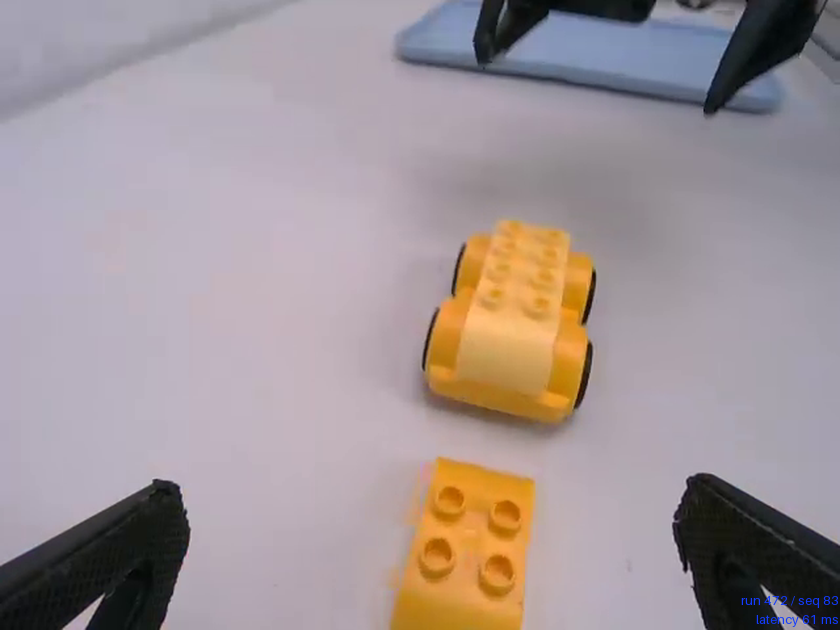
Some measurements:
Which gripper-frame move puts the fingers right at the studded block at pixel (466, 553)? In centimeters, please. 0.9 centimetres to the right, 4.4 centimetres down and 2.6 centimetres forward to reach the studded block at pixel (466, 553).
